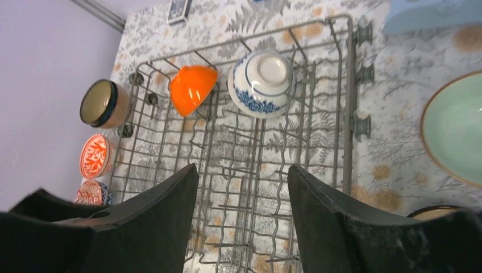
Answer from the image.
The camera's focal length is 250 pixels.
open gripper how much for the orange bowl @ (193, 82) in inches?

3.9 inches

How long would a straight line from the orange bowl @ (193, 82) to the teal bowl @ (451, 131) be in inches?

15.6 inches

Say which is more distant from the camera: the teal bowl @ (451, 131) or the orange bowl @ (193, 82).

the orange bowl

